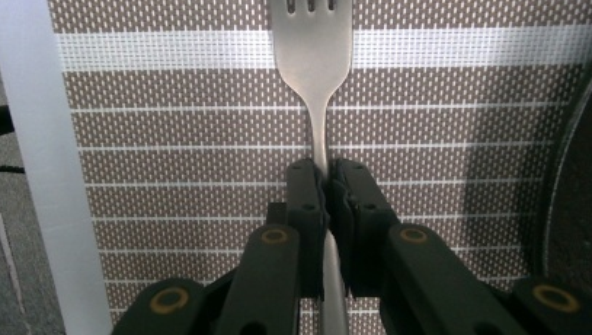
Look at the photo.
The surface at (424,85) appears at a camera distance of 100 mm.
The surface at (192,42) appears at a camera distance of 96 mm.
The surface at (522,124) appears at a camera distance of 103 mm.
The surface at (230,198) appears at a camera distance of 112 mm.
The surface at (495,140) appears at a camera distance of 105 mm.
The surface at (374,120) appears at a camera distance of 103 mm.
